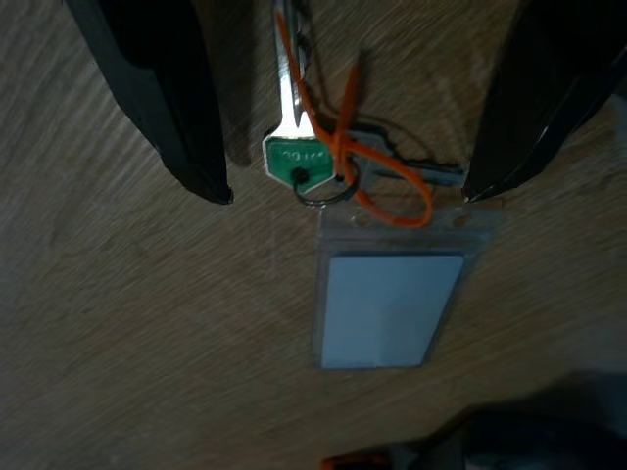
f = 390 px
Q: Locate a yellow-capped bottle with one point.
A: not in this picture
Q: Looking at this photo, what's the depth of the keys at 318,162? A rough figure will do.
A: 4 in
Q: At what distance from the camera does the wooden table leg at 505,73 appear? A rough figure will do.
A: no wooden table leg visible
